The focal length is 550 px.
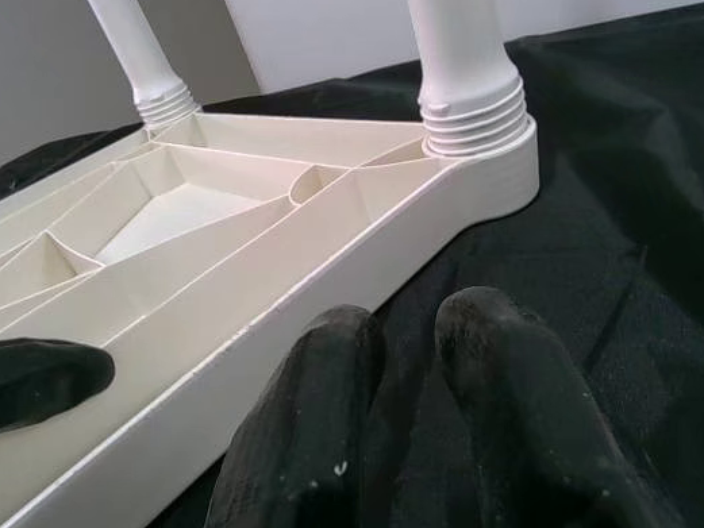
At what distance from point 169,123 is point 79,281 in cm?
26.7

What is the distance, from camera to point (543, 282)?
0.656 ft

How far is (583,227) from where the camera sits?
0.735 ft

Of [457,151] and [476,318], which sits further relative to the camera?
[457,151]

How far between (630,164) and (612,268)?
0.086 metres

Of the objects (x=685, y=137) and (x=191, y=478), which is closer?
(x=191, y=478)

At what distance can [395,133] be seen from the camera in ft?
0.912

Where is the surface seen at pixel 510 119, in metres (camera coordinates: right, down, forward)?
(0.066, -0.060, 0.225)

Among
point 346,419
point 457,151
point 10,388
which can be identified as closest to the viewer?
point 346,419

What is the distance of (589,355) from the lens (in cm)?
16.4

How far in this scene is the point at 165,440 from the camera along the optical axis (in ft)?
0.514

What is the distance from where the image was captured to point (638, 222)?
0.704ft

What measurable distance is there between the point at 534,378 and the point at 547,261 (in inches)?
6.13

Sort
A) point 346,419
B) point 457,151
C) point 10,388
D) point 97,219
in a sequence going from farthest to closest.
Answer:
point 97,219 > point 457,151 > point 10,388 > point 346,419

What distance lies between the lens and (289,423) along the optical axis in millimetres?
64

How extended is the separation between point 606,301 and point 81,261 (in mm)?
257

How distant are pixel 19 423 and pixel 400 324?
4.94 inches

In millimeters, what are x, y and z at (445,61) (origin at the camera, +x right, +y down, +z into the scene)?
(37, -80, 215)

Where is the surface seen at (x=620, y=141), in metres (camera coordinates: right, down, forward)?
(0.140, -0.064, 0.279)

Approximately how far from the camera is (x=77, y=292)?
22.5 centimetres

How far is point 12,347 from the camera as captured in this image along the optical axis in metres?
0.159

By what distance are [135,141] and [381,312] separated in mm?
321

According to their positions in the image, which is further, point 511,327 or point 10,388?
point 10,388
